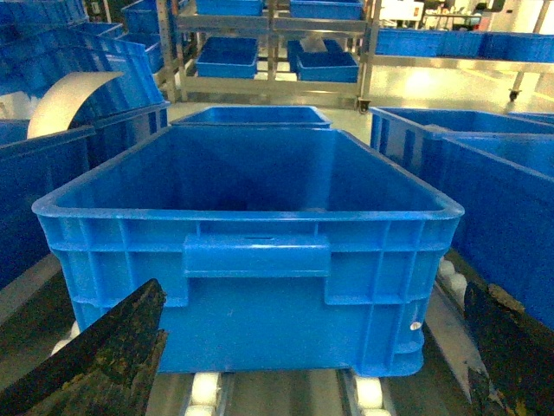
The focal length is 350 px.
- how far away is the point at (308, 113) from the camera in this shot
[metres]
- approximately 1.021 metres
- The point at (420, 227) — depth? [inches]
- approximately 9.9 inches
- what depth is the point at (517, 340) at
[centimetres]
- approximately 7.8 centimetres
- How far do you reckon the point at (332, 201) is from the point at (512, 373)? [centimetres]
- approximately 56.4 centimetres
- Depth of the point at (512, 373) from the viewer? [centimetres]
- approximately 7.9 centimetres
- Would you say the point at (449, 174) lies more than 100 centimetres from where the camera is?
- no
